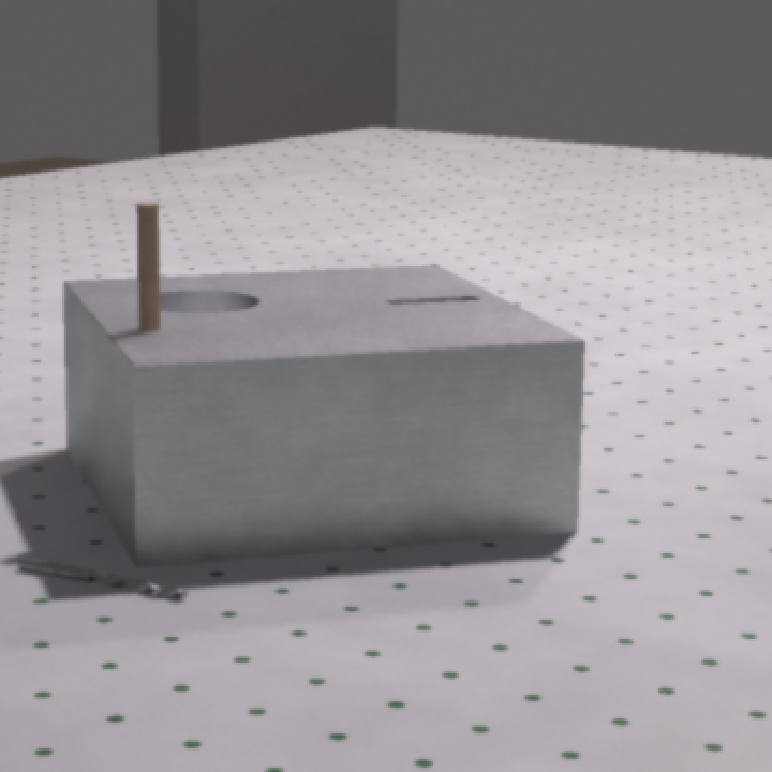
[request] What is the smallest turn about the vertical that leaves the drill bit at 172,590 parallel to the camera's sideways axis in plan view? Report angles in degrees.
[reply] 26
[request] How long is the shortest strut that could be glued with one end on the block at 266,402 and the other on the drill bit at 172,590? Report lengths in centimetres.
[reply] 1.3
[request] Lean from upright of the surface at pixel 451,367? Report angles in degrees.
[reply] 0
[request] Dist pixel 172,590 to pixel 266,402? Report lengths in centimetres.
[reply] 5.6
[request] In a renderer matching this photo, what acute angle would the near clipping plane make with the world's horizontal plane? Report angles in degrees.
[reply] 77
